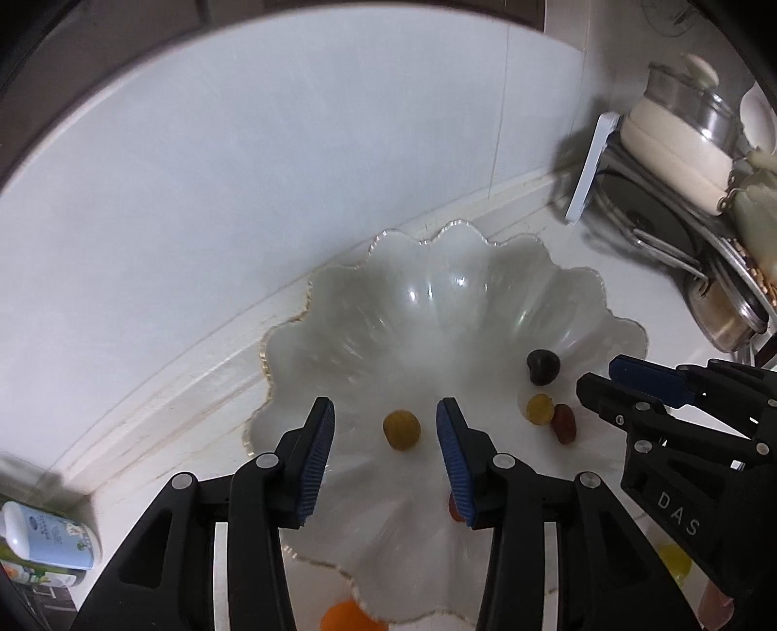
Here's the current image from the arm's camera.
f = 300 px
- Could a parallel gripper set to 35 mm close around the yellow fruit at (400, 430)? Answer yes or no.
- Yes
- Find the depth of the yellow fruit at (400, 430). Tell me briefly.
- The depth of the yellow fruit at (400, 430) is 193 mm.
- need distance the bowl at (573, 291) to the yellow fruit at (400, 430)
Tell me briefly.
- From the bowl at (573, 291) to the yellow fruit at (400, 430) it is 176 mm.
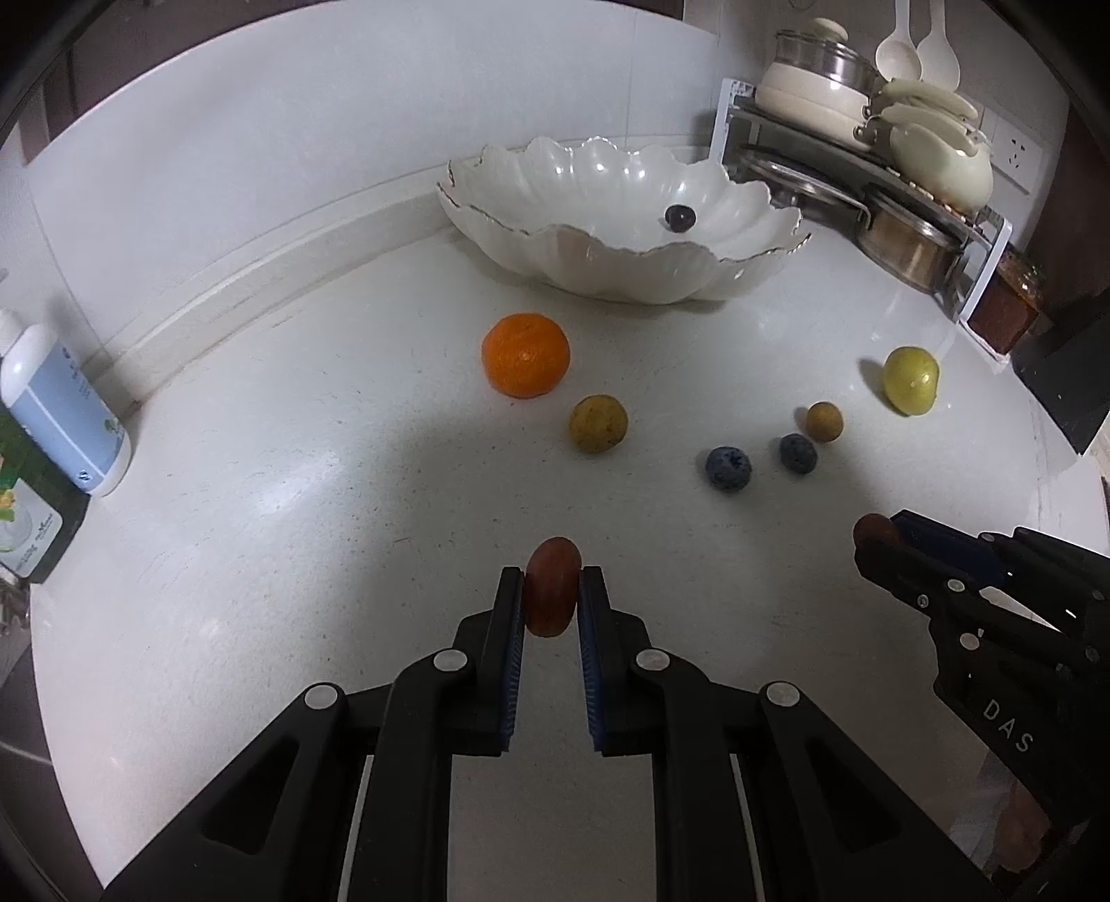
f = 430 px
- Could a parallel gripper set to 50 mm close around the dull yellow round fruit at (598, 424)? Answer yes or no.
- Yes
- Find the depth of the orange at (526, 354). Tell me briefly.
- The depth of the orange at (526, 354) is 197 mm.
- need distance the dull yellow round fruit at (598, 424) to the counter at (277, 486)
Tell me briefly.
- From the dull yellow round fruit at (598, 424) to the counter at (277, 486) it is 163 mm.
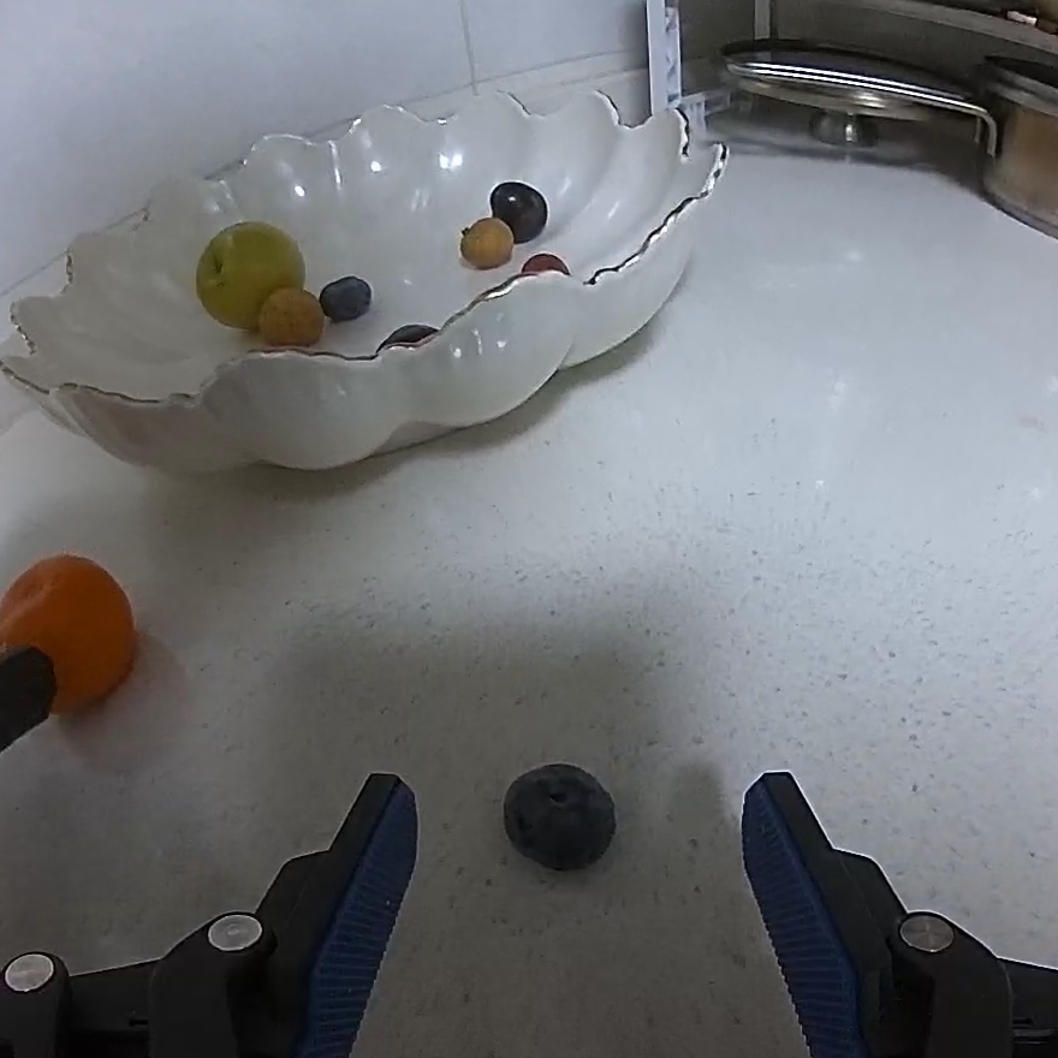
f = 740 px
- Could a parallel gripper set to 10 mm close around the dark blueberry at (558, 813)? Answer yes or no.
- No
- Find the depth of the rack at (985, 16). Tell me briefly.
- The depth of the rack at (985, 16) is 263 mm.
- need distance the rack at (985, 16) to the dark blueberry at (558, 813)
Tell me briefly.
- From the rack at (985, 16) to the dark blueberry at (558, 813) it is 434 mm.
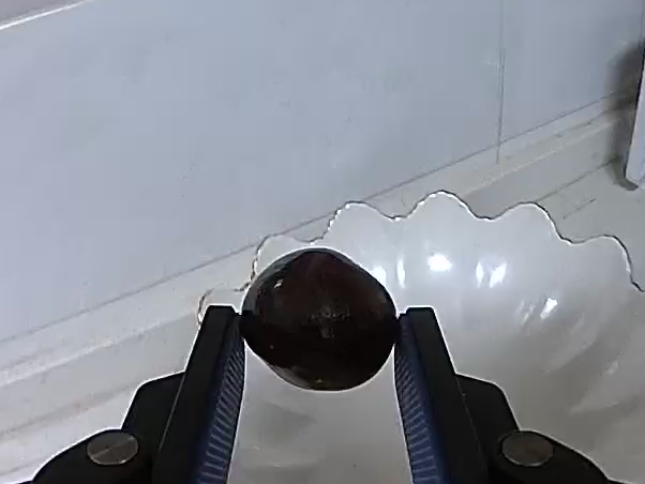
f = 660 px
- Could a parallel gripper set to 10 mm close around the dark plum at (318, 318)? Answer yes or no.
- No
- Find the depth of the dark plum at (318, 318). Tell me briefly.
- The depth of the dark plum at (318, 318) is 116 mm.
- need distance the white scalloped bowl at (551, 343) to the dark plum at (318, 318)
Tell me briefly.
- From the white scalloped bowl at (551, 343) to the dark plum at (318, 318) it is 318 mm.
